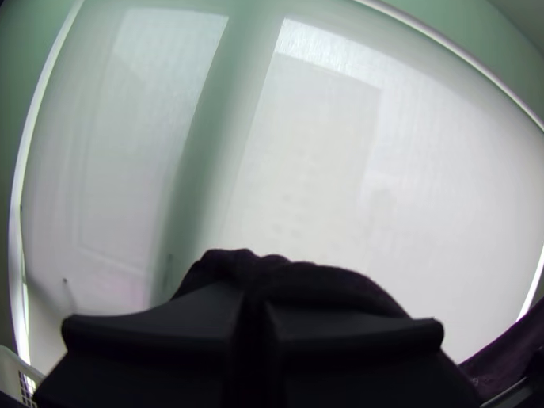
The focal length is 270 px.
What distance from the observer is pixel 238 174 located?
598 mm

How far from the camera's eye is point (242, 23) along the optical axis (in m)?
0.563

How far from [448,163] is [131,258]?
866mm

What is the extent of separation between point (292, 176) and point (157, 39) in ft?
1.573

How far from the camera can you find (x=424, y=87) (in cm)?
61.3

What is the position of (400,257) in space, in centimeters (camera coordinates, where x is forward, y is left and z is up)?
(65.0, -33.7, -13.8)

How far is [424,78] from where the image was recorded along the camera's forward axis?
61.1cm

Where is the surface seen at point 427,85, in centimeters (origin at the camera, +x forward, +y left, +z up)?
(61.3, -43.2, 32.2)

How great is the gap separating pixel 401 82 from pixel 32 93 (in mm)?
1028

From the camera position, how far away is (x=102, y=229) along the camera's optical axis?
0.575 m

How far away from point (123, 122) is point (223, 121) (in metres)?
0.243

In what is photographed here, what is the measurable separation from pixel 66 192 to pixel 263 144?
51.8 centimetres

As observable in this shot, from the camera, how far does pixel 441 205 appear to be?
64.5 cm

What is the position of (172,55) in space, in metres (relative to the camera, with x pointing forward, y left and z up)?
(0.555, 0.233, 0.360)

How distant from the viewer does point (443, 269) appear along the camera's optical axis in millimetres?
666

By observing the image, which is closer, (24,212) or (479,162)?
(24,212)

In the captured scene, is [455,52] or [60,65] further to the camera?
[455,52]

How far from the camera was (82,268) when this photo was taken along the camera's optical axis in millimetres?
575

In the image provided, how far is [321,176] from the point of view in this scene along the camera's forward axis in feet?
2.014

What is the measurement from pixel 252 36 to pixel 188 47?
156mm
